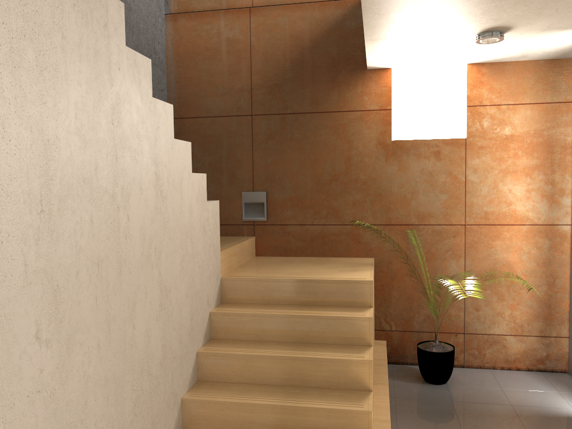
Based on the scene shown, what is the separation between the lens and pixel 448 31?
3.16m

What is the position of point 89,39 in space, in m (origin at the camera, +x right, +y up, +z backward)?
(-0.75, 0.67, -1.90)

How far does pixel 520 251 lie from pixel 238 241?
2.31 m

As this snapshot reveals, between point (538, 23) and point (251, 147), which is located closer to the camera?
point (538, 23)

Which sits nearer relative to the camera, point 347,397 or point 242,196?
point 347,397

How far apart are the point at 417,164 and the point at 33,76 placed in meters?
3.19

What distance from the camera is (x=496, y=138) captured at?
13.2ft

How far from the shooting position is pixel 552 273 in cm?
401

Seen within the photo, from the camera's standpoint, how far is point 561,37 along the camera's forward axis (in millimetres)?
3318

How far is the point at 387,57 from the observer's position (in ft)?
12.5

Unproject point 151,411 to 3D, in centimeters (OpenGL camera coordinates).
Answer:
(-65, -96, -240)

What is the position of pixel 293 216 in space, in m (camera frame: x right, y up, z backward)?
(0.07, -0.02, -4.37)

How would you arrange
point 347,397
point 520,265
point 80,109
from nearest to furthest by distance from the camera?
point 80,109 → point 347,397 → point 520,265

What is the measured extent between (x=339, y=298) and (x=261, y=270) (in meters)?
0.68

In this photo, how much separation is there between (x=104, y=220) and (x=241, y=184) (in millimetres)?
2484

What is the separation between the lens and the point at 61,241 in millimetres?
1721

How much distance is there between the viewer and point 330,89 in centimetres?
424

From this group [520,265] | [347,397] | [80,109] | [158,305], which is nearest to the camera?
[80,109]

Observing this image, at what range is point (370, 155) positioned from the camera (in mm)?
4211

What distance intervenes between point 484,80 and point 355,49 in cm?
108

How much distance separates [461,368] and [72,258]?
136 inches

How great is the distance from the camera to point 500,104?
4.00 metres

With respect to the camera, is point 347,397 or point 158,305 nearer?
point 158,305
